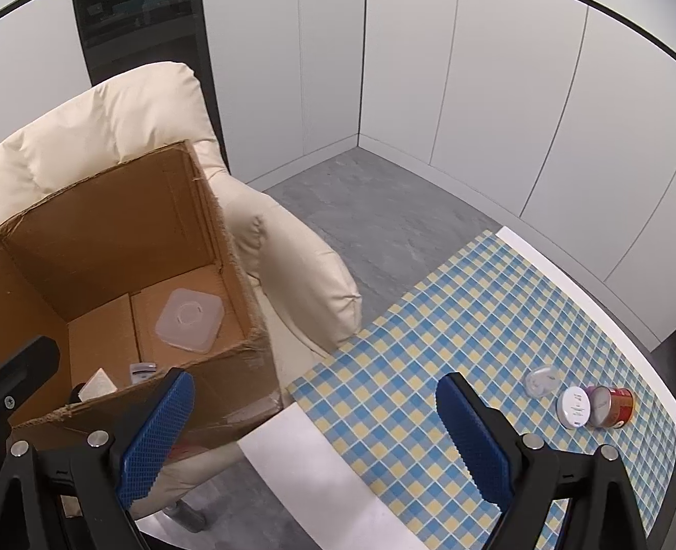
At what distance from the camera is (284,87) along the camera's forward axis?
41.29 inches

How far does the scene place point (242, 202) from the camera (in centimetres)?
41.2

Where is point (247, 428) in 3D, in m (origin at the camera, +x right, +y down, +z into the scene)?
(-0.094, 0.163, 0.297)

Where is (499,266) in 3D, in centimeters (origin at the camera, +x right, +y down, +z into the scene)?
(25.8, -1.6, 45.5)

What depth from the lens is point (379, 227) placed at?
1.193m

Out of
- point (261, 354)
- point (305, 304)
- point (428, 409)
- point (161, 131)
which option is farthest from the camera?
point (161, 131)

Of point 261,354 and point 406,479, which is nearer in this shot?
point 261,354

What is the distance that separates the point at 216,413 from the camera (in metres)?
0.223

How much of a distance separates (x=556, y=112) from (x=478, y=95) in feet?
1.037

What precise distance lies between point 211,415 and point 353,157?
58.73 inches

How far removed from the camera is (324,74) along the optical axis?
3.751 ft

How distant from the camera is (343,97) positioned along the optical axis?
1306 mm

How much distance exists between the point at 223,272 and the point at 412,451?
35.9 cm

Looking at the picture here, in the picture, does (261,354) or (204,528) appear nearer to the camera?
(261,354)

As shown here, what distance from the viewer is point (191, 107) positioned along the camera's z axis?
43.3cm

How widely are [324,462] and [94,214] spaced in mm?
394

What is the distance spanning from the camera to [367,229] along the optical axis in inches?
46.50
